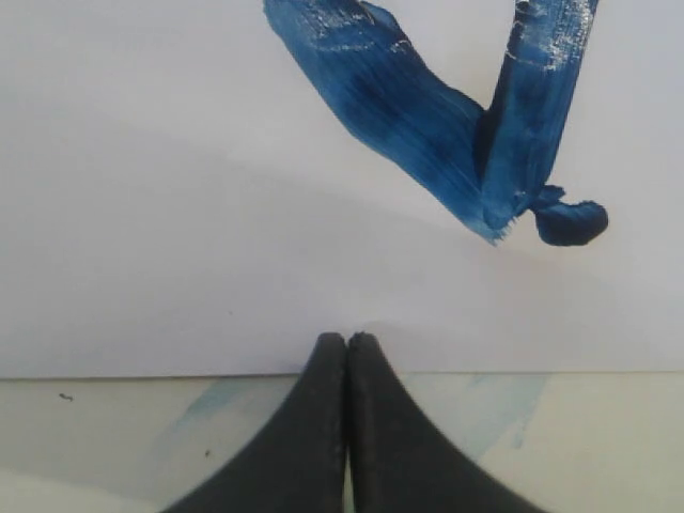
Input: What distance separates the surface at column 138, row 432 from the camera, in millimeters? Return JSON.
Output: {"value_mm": 119}
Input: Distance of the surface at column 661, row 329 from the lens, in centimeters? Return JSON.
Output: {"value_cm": 14.6}
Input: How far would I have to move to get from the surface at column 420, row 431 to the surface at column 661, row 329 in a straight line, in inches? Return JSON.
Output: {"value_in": 4.0}
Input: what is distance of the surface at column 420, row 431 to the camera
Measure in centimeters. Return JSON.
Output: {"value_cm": 7.8}
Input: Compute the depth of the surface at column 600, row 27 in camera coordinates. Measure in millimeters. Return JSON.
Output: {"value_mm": 163}
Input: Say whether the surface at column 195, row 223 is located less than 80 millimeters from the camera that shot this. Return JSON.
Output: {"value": false}
